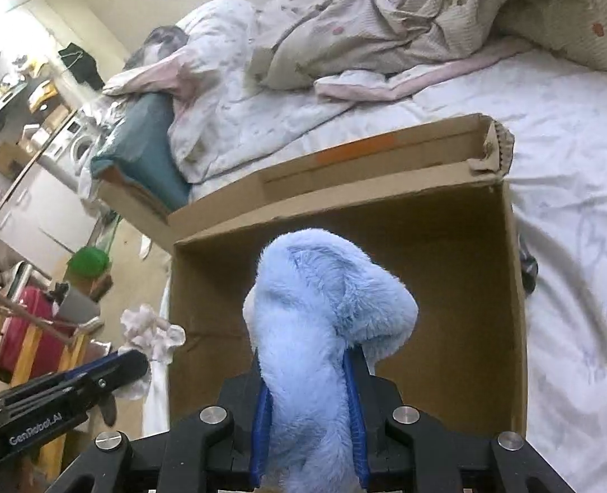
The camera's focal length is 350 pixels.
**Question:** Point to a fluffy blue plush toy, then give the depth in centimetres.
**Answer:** (325, 324), 11 centimetres

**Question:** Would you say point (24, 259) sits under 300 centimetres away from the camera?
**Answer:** yep

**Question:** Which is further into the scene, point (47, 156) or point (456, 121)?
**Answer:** Point (47, 156), it's more distant.

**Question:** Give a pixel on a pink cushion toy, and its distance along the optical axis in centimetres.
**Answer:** I'd need a view that shows the pink cushion toy, and this one doesn't.

